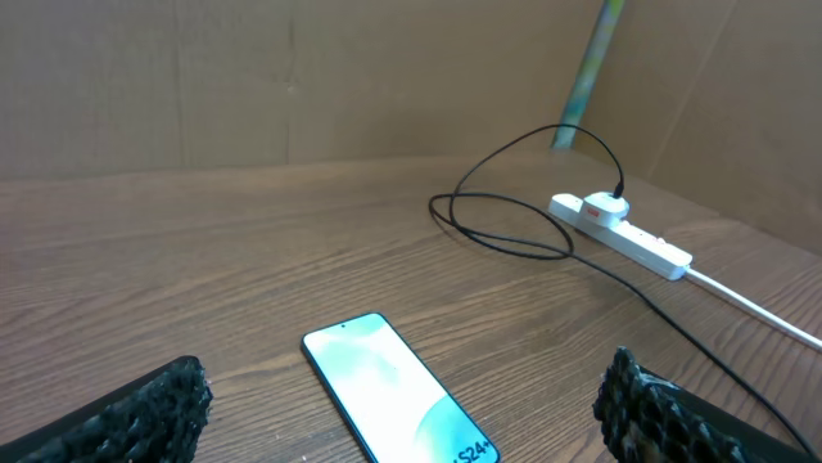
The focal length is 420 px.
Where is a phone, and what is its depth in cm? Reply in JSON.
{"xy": [412, 426], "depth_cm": 27.8}
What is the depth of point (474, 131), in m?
0.85
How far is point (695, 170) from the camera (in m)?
0.85
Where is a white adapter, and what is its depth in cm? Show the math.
Position in the image: (597, 220)
Edges: (563, 193), (689, 263)
Size in the image = √((689 − 563)² + (263 − 193)²) = 144 px
Real size ≈ 20.2 cm
Depth = focal length × real size ÷ size in the image = 420 × 20.2 ÷ 144 = 58.9 cm
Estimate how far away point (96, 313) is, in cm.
32.2
